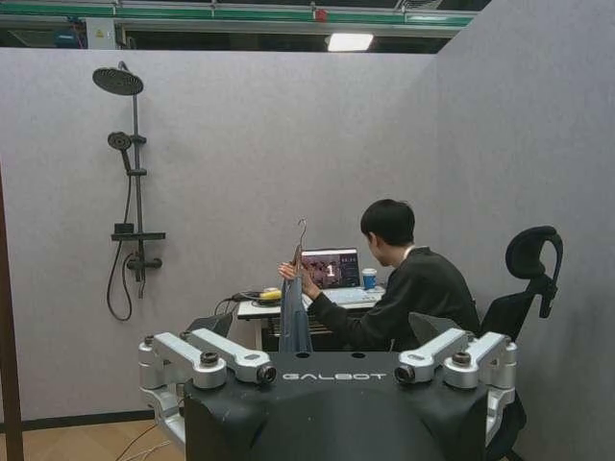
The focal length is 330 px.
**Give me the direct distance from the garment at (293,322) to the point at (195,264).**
3.5 feet

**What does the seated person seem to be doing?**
The person seems to be handling a hanger with a dark item on it.

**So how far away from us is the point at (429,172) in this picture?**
7.0 feet

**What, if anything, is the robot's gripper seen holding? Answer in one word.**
Nothing

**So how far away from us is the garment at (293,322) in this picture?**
3.4 feet

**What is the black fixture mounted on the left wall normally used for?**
Showering

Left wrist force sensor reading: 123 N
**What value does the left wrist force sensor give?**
123 N

